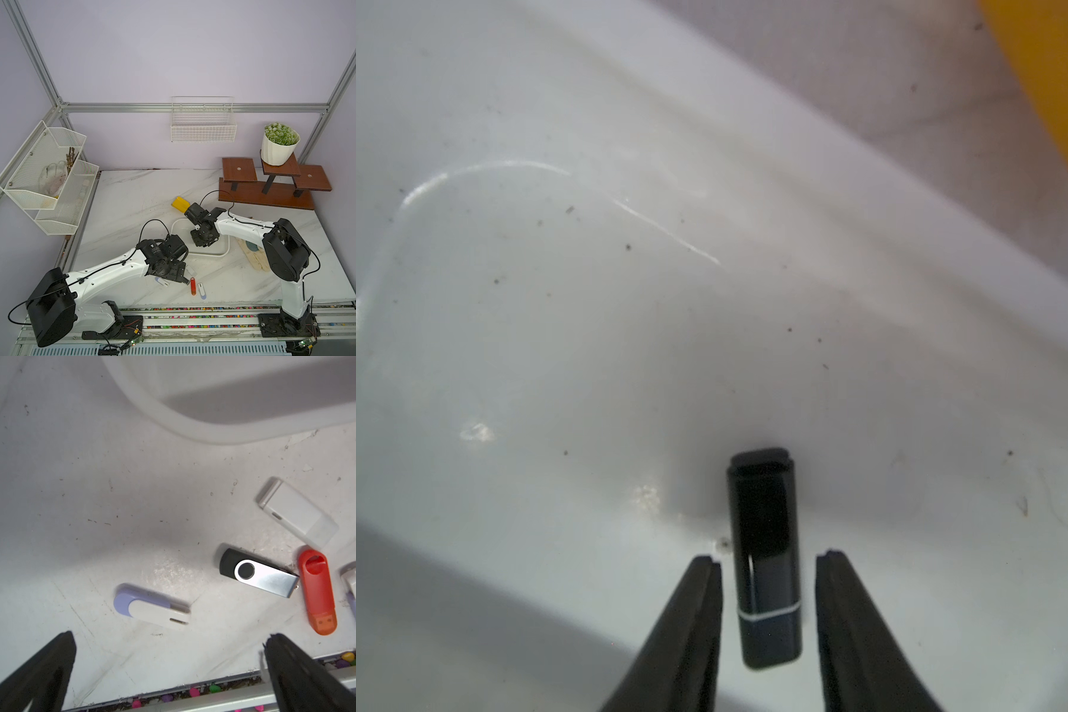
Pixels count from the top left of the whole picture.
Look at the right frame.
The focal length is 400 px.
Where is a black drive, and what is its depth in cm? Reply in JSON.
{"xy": [761, 511], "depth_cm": 10.1}
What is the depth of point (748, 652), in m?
0.108
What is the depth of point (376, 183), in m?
0.090
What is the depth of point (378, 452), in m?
0.103
